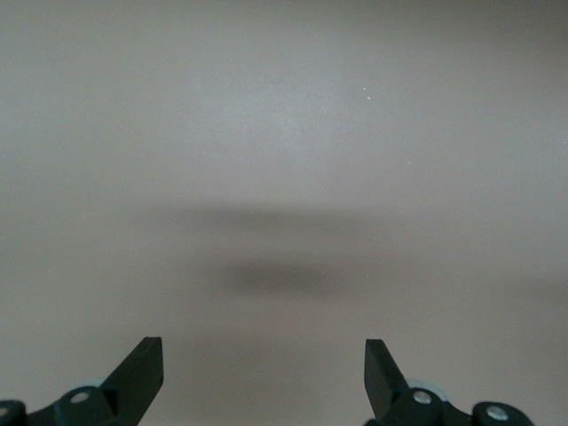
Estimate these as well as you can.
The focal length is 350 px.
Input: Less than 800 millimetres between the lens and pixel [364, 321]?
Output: Yes
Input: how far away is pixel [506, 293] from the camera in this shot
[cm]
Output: 48.1 centimetres.
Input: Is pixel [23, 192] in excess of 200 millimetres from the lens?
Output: Yes
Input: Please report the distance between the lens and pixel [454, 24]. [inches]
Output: Roughly 16.7 inches from the viewpoint.
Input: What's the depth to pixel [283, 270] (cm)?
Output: It's about 47.3 centimetres away.
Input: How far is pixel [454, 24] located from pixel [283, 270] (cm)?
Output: About 38.1 centimetres, straight-line.
